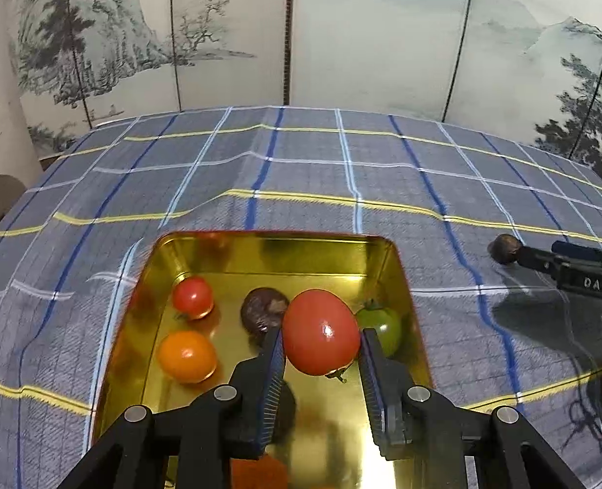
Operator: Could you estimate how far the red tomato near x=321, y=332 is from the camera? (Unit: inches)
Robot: 4.0 inches
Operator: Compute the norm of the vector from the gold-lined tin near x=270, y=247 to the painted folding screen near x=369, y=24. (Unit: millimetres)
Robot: 774 millimetres
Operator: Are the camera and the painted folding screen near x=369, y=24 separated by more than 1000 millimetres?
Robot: nope
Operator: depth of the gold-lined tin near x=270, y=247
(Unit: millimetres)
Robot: 220 millimetres
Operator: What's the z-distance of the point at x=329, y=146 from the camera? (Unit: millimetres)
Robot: 422 millimetres
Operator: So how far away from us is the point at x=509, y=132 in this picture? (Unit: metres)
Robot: 0.758 metres
